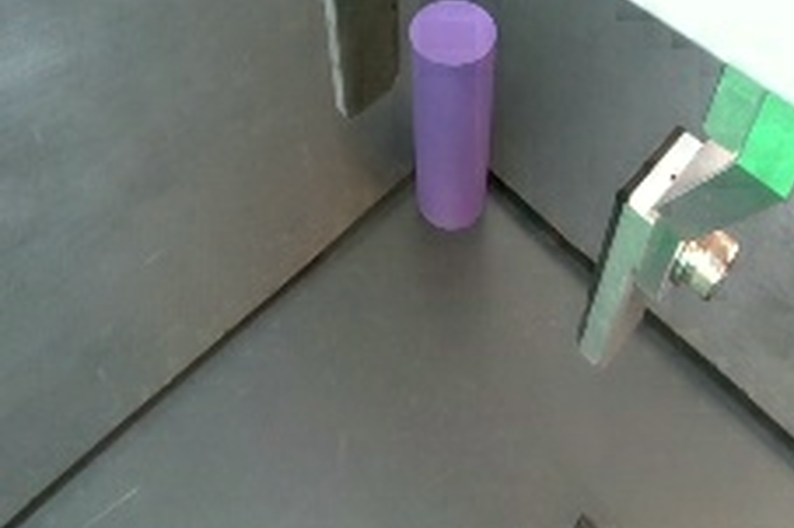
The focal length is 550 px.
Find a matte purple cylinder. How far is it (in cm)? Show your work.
Location: (456, 110)
Opposite edges: (414, 115), (491, 115)
Apparent size = 491 - 414 = 77 px
Real size ≈ 4.6 cm
Distance = focal length * real size / apparent size = 550 * 4.6 / 77 = 32.9 cm
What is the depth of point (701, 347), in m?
0.319
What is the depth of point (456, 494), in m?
0.294
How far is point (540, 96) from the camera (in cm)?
37.3
